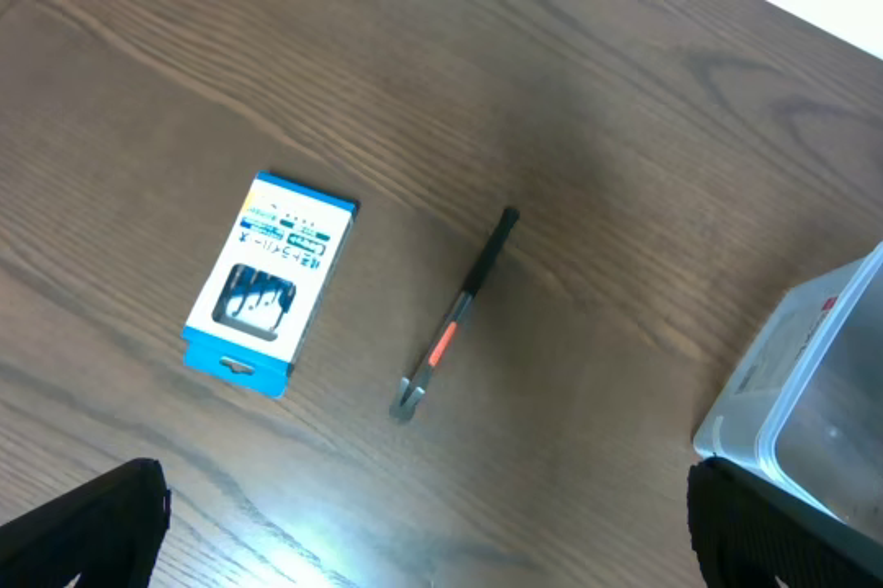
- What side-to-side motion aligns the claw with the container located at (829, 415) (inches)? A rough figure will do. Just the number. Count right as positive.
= 12
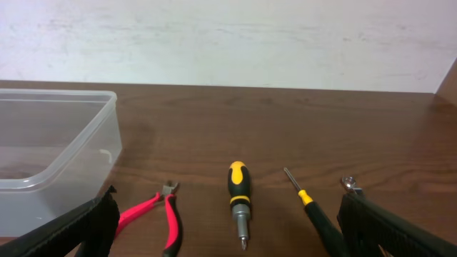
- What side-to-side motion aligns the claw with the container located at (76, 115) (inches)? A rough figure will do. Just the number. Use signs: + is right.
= -9
